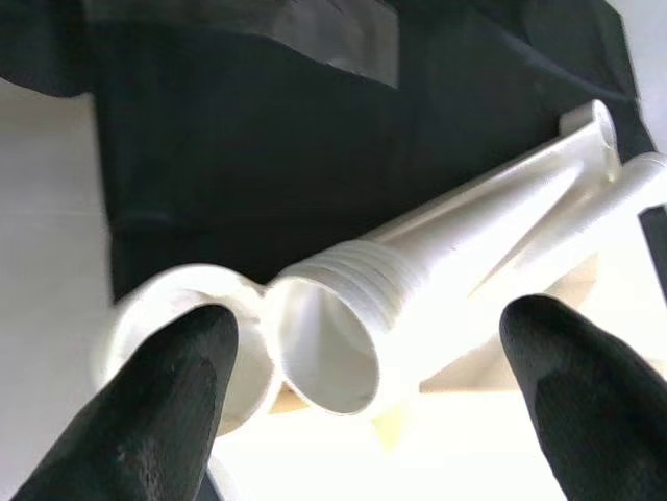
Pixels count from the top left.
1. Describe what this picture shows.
Several white tube-shaped pieces lie together beside a black sheet, with the gripper's two dark fingers reaching in from the bottom corners.
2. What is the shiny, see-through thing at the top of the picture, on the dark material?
It looks like a strip of clear tape.
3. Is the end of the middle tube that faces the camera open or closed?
It is open.
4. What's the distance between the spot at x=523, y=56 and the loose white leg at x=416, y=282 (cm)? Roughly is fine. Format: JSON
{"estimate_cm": 34}
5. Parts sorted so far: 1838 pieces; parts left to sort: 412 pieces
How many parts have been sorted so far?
1838 pieces
